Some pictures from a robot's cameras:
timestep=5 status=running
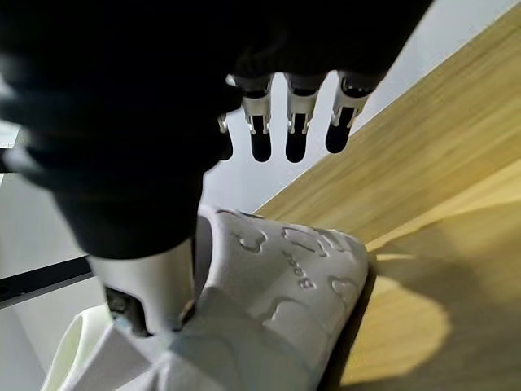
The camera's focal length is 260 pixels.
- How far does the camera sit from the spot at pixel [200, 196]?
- approximately 0.070 meters
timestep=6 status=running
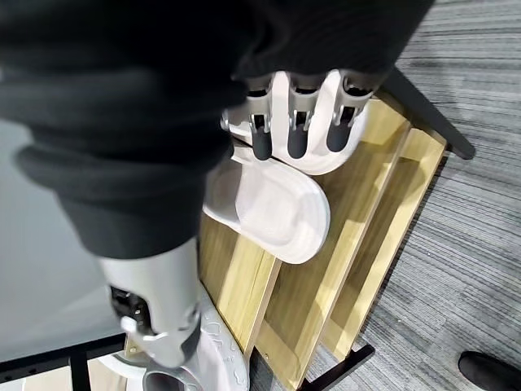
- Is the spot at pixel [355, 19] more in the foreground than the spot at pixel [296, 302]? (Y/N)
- Y
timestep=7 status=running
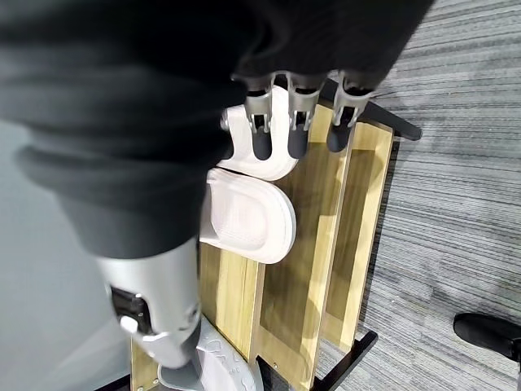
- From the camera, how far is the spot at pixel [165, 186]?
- approximately 0.056 meters
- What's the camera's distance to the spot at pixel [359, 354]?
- approximately 0.614 meters
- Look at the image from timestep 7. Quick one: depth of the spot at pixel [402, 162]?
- approximately 0.612 meters
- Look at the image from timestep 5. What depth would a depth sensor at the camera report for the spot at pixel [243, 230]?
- approximately 0.114 meters
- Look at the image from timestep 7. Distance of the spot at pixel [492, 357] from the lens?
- approximately 0.521 meters
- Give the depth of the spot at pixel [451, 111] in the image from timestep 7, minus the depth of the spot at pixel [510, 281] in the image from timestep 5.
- 0.462 meters
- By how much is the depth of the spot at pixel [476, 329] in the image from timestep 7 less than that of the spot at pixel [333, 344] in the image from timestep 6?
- 0.125 meters
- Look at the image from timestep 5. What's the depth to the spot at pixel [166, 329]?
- approximately 0.076 meters
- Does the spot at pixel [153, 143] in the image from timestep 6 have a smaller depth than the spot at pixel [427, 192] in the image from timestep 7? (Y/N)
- Y
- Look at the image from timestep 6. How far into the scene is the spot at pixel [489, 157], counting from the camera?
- approximately 0.508 meters
